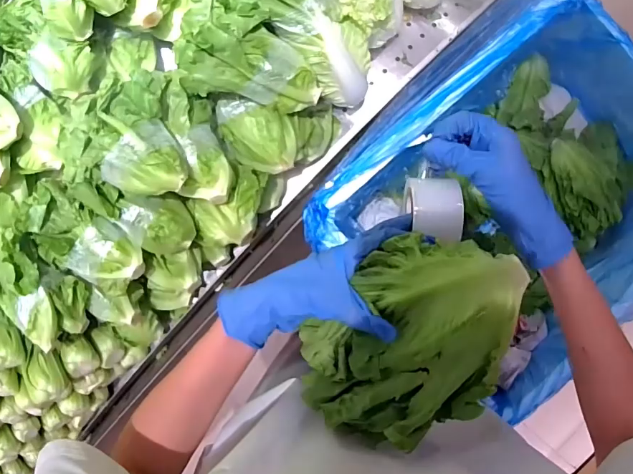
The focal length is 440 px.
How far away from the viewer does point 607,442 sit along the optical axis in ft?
0.961

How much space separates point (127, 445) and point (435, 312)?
28.3 cm

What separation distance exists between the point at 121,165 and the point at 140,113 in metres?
0.062

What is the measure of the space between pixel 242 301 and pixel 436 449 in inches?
7.92

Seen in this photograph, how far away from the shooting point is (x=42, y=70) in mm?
415

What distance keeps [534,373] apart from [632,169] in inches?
18.16

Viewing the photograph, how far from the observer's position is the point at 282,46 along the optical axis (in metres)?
0.496

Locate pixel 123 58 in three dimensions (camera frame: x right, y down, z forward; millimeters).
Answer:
(-244, -217, 478)

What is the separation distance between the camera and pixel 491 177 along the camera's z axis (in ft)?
1.052

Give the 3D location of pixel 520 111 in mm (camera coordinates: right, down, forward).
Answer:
(375, -232, 726)

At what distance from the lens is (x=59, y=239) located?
1.535 ft

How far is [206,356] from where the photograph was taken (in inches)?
13.73

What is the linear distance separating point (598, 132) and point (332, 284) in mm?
687

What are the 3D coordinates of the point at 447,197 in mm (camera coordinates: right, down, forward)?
(107, -32, 348)

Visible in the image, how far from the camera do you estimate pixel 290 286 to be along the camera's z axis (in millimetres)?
341

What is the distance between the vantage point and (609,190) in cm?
62.2

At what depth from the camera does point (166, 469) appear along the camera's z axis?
1.102 feet
